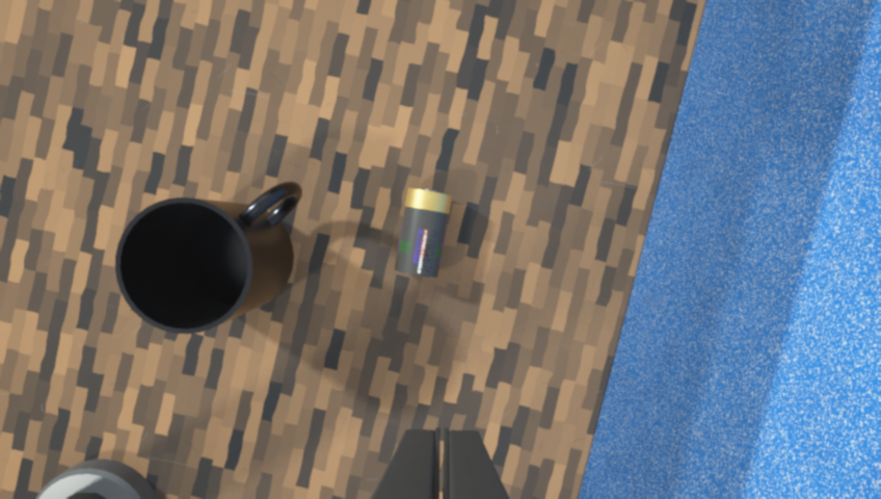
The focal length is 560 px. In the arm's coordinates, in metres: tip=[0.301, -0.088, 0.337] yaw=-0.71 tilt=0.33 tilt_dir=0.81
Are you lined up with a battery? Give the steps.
Battery: at (423, 232)
Spot straight below the gripper: (437, 292)
Offset right in the picture ~ -0.011 m
Offset up in the picture ~ 0.047 m
Picture right, in the arm's axes = (cos(yaw), sin(yaw)) = (cos(-0.71), sin(-0.71)) = (0.758, -0.652)
Picture up, in the arm's axes = (-sin(yaw), cos(yaw)) = (0.652, 0.758)
Move = offset right * picture right + offset up * picture up = -0.011 * (0.758, -0.652) + 0.047 * (0.652, 0.758) = (0.022, 0.043) m
Goal = tip + move = (0.301, -0.088) + (0.022, 0.043) = (0.323, -0.045) m
Length of the move = sqrt(0.022**2 + 0.043**2) = 0.048 m
Lined up (within 0.02 m)? 0.048 >= 0.02, so no
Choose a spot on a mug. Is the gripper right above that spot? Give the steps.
Mug: at (206, 259)
Spot straight below the gripper: (437, 292)
Offset right in the picture ~ -0.176 m
Offset up in the picture ~ 0.024 m
Picture right, in the arm's axes = (cos(yaw), sin(yaw)) = (cos(-0.71), sin(-0.71)) = (0.758, -0.652)
Picture up, in the arm's axes = (-sin(yaw), cos(yaw)) = (0.652, 0.758)
Move = offset right * picture right + offset up * picture up = -0.176 * (0.758, -0.652) + 0.024 * (0.652, 0.758) = (-0.118, 0.133) m
Goal = tip + move = (0.301, -0.088) + (-0.118, 0.133) = (0.183, 0.045) m
Length of the move = sqrt((-0.118)**2 + 0.133**2) = 0.178 m
Lined up (within 0.02 m)? 0.178 >= 0.02, so no
